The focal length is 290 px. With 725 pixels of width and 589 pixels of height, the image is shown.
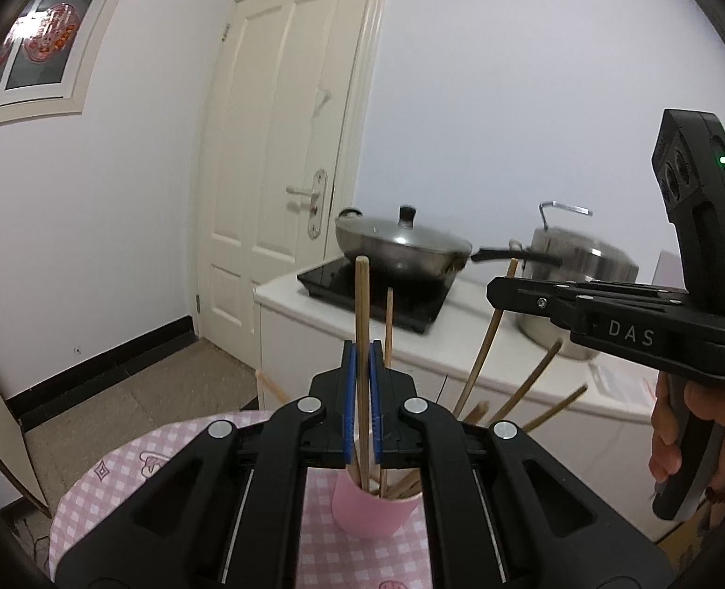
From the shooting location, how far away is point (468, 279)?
86.0 cm

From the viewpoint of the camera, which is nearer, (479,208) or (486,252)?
(486,252)

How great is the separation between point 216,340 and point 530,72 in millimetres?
1912

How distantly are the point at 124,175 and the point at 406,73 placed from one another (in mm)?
1284

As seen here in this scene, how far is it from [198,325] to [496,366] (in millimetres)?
1653

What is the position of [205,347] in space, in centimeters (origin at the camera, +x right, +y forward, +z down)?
(-92.5, 150.6, 32.4)

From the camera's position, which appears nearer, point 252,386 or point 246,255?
point 246,255

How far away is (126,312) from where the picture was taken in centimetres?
113.6

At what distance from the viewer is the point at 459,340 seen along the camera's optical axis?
0.504 m

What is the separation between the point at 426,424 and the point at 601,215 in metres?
0.915

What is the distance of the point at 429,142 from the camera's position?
770 mm

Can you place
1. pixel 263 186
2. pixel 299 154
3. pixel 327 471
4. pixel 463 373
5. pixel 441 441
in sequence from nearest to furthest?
pixel 441 441 < pixel 327 471 < pixel 463 373 < pixel 299 154 < pixel 263 186

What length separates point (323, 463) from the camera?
70 mm

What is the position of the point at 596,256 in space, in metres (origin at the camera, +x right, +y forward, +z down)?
(0.435, 0.403, -0.062)

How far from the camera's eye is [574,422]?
358 mm

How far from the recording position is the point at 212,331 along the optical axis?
151.4 cm

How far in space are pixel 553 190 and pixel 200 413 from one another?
1566 millimetres

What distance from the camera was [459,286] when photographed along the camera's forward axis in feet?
2.627

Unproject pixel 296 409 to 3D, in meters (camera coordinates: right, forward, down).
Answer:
(-0.019, 0.079, 0.034)

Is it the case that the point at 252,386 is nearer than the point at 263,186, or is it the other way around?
the point at 263,186

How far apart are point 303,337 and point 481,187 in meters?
0.641

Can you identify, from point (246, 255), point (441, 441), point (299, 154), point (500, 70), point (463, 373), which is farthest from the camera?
point (246, 255)

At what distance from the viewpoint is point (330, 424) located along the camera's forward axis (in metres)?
0.077
